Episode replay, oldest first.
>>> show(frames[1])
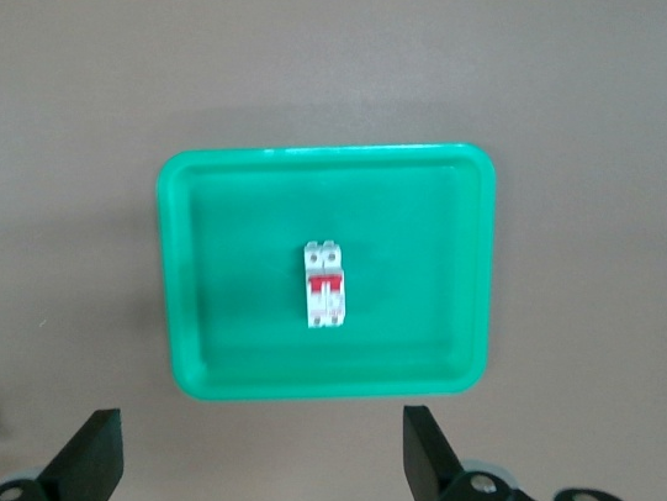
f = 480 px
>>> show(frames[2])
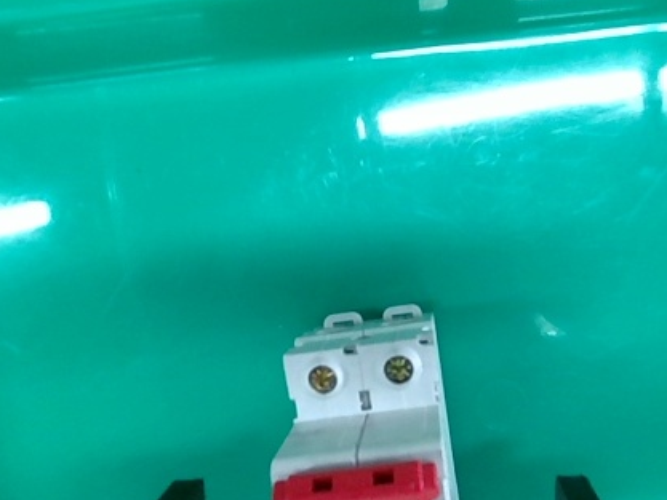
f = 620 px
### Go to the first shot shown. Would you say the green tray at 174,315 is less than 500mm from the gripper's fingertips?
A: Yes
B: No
A

